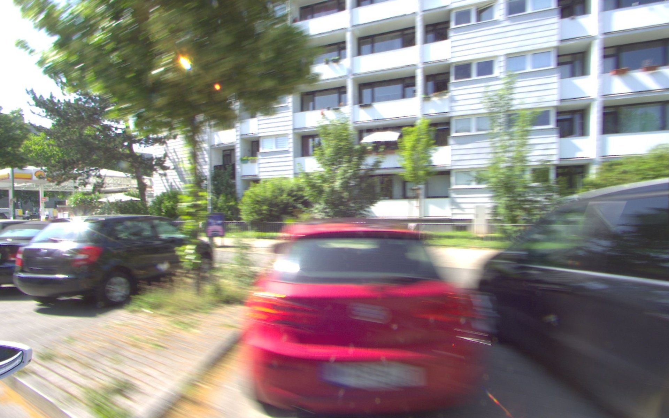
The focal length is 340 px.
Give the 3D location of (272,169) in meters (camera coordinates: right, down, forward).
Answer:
(-3.98, -2.83, 21.87)

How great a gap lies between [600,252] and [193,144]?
5.19 m

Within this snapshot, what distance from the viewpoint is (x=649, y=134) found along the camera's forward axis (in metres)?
14.9

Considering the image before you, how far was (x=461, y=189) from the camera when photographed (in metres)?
17.7

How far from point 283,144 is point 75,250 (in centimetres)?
1719

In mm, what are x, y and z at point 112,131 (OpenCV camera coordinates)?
(-18316, -6602, 28118)

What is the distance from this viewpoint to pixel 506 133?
13554mm

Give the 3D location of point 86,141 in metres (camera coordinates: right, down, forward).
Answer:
(-15.07, -4.32, 20.77)

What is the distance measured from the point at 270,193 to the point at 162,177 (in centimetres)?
1887

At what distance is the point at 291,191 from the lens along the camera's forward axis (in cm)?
1647

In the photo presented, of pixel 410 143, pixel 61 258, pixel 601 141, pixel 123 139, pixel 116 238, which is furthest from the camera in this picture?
pixel 123 139

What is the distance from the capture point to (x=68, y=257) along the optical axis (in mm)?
5298

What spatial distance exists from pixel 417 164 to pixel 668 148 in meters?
8.70

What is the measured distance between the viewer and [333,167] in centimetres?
1515

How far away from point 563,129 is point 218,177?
20468 millimetres

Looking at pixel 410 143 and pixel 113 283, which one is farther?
pixel 410 143

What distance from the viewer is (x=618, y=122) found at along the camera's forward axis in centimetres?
1607

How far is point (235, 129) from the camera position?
5186 mm

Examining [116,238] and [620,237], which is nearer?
[620,237]

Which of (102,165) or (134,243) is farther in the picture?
(102,165)

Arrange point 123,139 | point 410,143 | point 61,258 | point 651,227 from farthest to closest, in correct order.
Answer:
point 123,139, point 410,143, point 61,258, point 651,227

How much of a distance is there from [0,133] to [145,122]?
34.1ft

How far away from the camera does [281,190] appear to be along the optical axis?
16.7 metres
